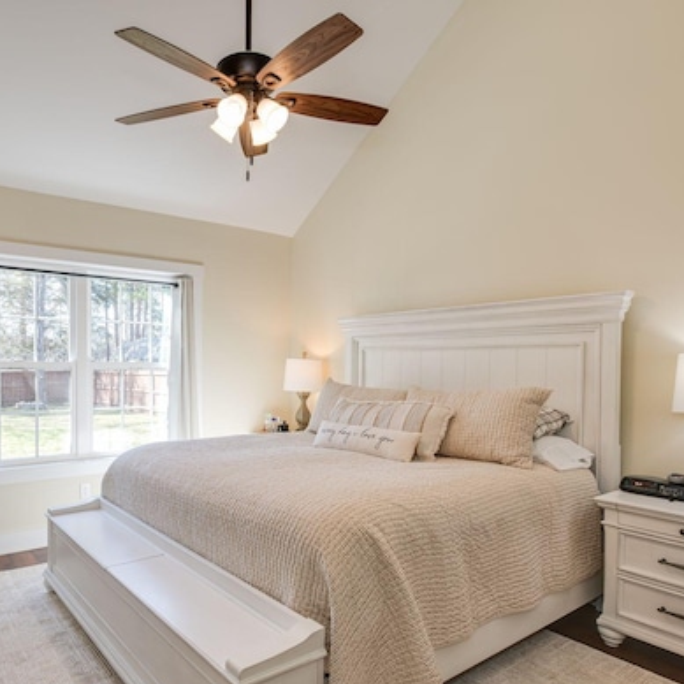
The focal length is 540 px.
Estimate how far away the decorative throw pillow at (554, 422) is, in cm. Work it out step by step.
Endpoints: (536, 422), (571, 422)
Actual size ≈ 18.3 cm
Apparent size = 571 − 536 = 35 px
Distance from the camera = focal length × actual size / apparent size = 540 × 18.3 / 35 = 282.3 cm
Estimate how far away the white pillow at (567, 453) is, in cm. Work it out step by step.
Endpoints: (533, 447), (593, 459)
Actual size ≈ 30.9 cm
Apparent size = √((593 − 533)² + (459 − 447)²) = 61 px
Distance from the camera = focal length × actual size / apparent size = 540 × 30.9 / 61 = 273.5 cm
